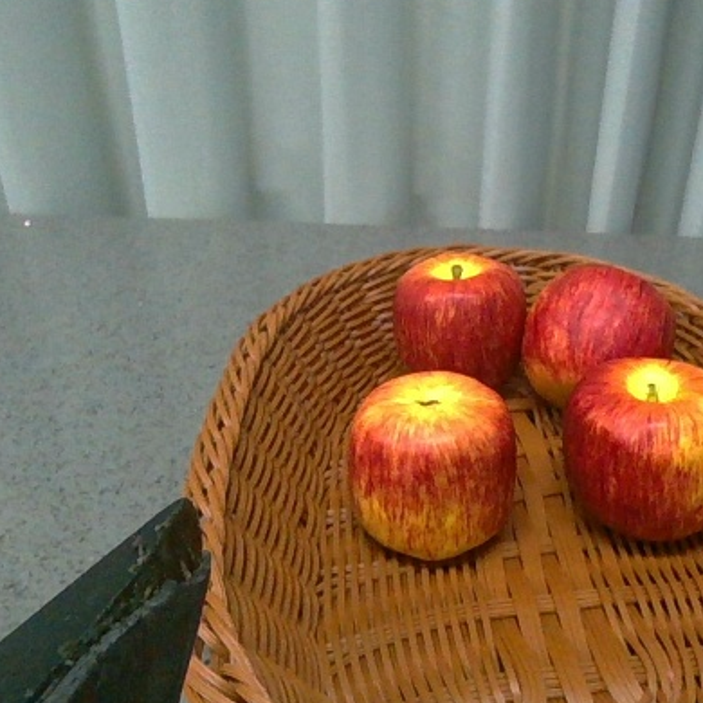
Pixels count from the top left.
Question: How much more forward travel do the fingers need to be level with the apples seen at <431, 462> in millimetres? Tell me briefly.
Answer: Close to 121 mm.

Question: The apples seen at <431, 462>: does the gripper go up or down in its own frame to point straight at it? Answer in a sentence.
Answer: In the gripper's own frame, the vertical direction toward the apples seen at <431, 462> is down.

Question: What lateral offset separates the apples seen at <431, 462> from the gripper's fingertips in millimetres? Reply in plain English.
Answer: Roughly 6 mm to the left for the apples seen at <431, 462>.

